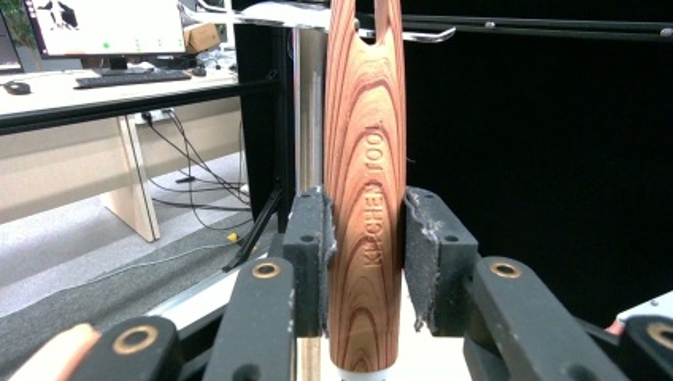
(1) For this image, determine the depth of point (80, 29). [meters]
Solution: 1.502m
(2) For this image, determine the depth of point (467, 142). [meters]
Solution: 1.081m
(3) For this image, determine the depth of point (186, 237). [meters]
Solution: 1.766m
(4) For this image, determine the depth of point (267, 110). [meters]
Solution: 1.423m
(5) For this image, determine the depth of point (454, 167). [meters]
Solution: 1.131m
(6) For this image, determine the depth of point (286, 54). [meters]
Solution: 1.300m
